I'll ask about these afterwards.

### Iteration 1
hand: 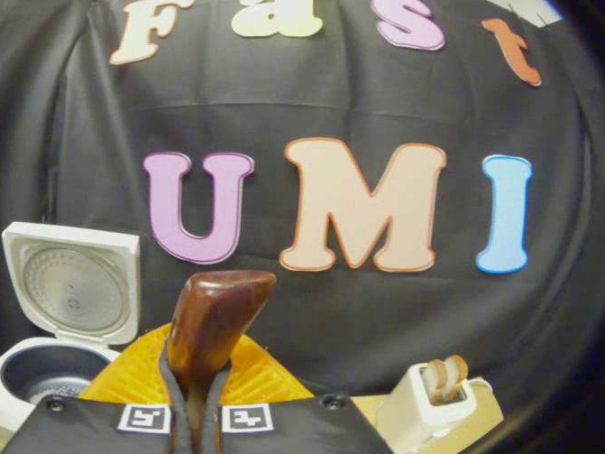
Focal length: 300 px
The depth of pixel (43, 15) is 357 mm.

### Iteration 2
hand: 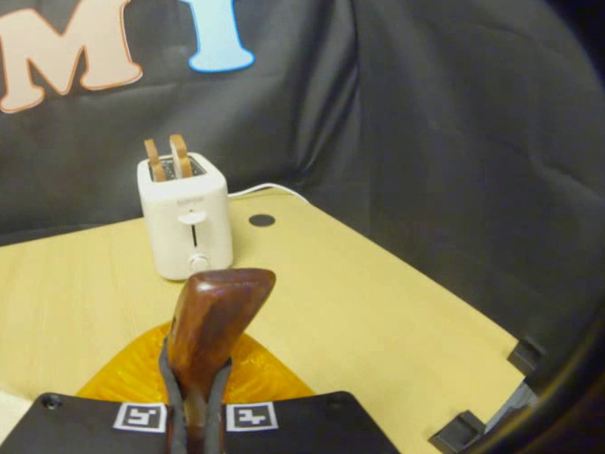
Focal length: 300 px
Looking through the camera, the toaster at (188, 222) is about 351 mm away.
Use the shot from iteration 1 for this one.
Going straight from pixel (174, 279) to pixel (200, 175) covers 293 mm.

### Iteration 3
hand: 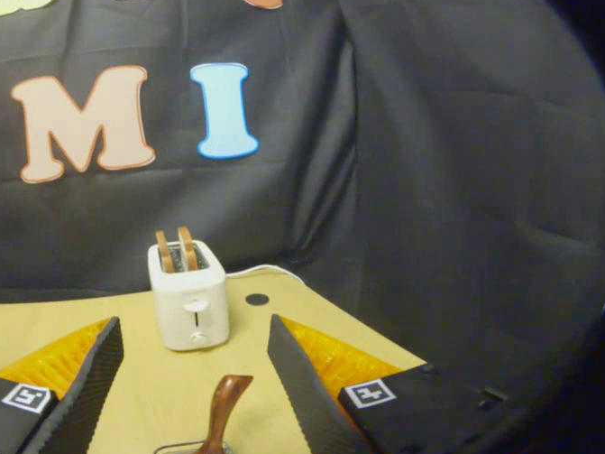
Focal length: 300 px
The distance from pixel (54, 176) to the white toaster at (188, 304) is 501 mm.
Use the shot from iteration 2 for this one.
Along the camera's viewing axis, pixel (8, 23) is 219 mm out.
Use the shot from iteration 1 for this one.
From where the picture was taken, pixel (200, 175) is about 604 mm away.
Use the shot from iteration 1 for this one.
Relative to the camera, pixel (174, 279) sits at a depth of 634 mm.
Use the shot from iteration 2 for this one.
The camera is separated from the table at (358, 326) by 360 mm.
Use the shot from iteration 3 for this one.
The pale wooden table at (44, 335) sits 359 mm from the camera.
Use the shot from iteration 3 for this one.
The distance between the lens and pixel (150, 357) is 404 mm.
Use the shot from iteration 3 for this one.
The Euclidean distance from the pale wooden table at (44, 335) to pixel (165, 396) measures 304 mm.
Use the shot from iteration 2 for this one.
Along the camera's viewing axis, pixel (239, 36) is 567 mm out.
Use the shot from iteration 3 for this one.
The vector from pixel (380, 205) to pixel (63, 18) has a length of 1118 mm.
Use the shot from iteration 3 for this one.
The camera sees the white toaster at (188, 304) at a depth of 404 mm.
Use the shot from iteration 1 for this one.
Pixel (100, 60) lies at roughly 555 mm from the camera.
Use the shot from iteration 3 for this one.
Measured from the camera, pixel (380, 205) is 896 mm away.
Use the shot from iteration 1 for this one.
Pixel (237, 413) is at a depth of 67 mm.
